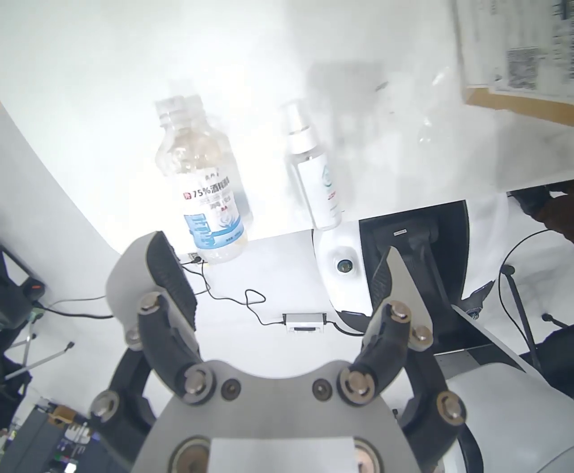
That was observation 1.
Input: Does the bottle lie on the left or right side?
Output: left
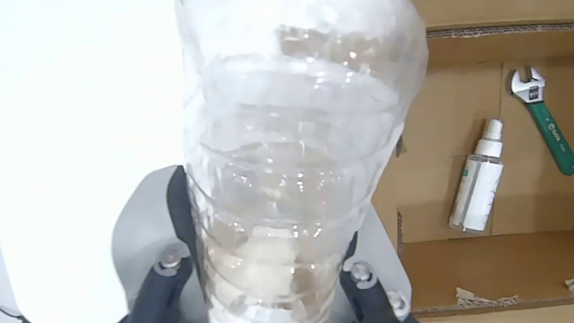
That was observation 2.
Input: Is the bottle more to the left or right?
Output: right
